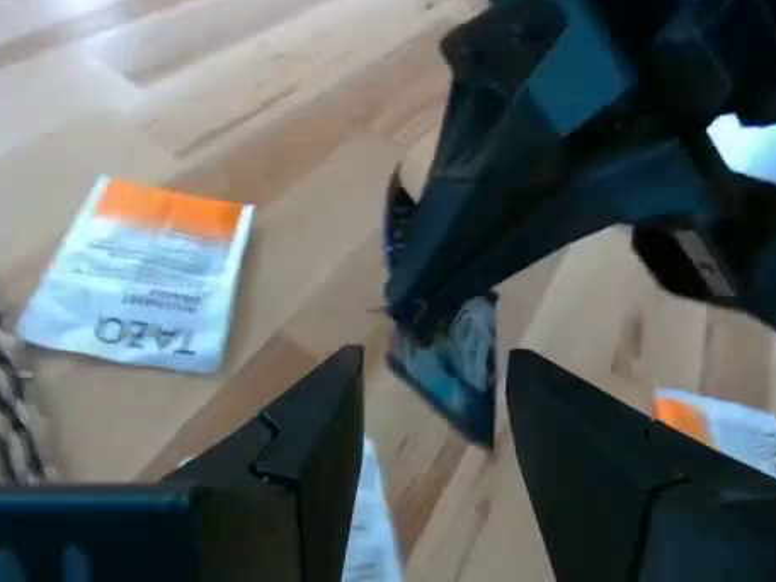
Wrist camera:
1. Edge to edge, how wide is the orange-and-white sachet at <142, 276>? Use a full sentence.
Side to side, the width of the orange-and-white sachet at <142, 276> is about 6.6 cm.
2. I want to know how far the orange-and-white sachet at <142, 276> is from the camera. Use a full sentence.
The distance between the lens and the orange-and-white sachet at <142, 276> is 20.6 cm.
